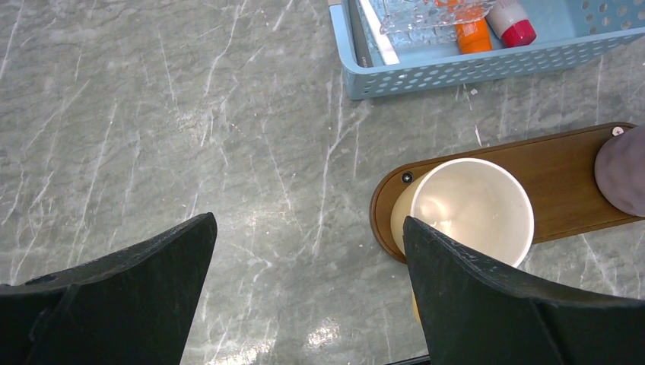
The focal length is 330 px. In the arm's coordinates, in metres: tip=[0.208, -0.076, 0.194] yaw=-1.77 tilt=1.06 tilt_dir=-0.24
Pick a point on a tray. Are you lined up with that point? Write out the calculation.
Tray: pixel (549, 161)
Going straight down, the gripper lands at: (305, 232)
Offset right in the picture ~ 0.241 m
Offset up in the picture ~ 0.070 m
Picture right, in the arm's axes = (cos(yaw), sin(yaw)) = (cos(-1.77), sin(-1.77)) = (-0.198, -0.980)
Picture up, in the arm's axes = (-sin(yaw), cos(yaw)) = (0.980, -0.198)
Move = offset right * picture right + offset up * picture up = 0.241 * (-0.198, -0.980) + 0.070 * (0.980, -0.198) = (0.021, -0.250) m
Goal = tip + move = (0.208, -0.076) + (0.021, -0.250) = (0.229, -0.326) m
Length of the move = sqrt(0.021**2 + (-0.250)**2) = 0.251 m
Lined up (within 0.02 m)? 0.251 >= 0.02, so no
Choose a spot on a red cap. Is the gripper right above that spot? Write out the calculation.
Red cap: pixel (520, 36)
Going straight down, the gripper lands at: (305, 232)
Offset right in the picture ~ 0.217 m
Offset up in the picture ~ 0.199 m
Picture right, in the arm's axes = (cos(yaw), sin(yaw)) = (cos(-1.77), sin(-1.77)) = (-0.198, -0.980)
Picture up, in the arm's axes = (-sin(yaw), cos(yaw)) = (0.980, -0.198)
Move = offset right * picture right + offset up * picture up = 0.217 * (-0.198, -0.980) + 0.199 * (0.980, -0.198) = (0.152, -0.252) m
Goal = tip + move = (0.208, -0.076) + (0.152, -0.252) = (0.360, -0.328) m
Length of the move = sqrt(0.152**2 + (-0.252)**2) = 0.294 m
Lined up (within 0.02 m)? 0.294 >= 0.02, so no
